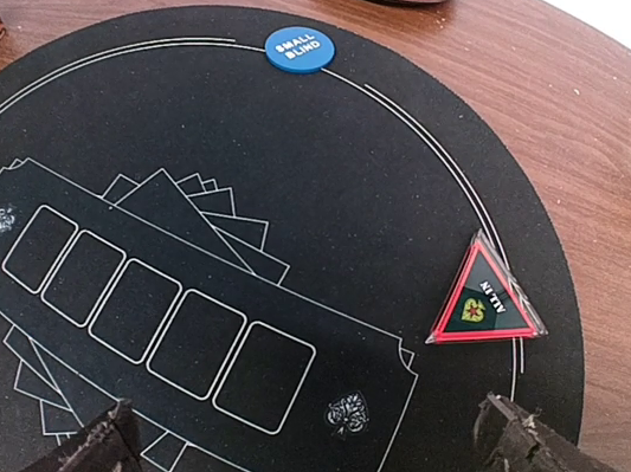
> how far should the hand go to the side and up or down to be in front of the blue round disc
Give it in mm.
8 to the left, 87 up
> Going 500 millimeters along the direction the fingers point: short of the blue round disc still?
nope
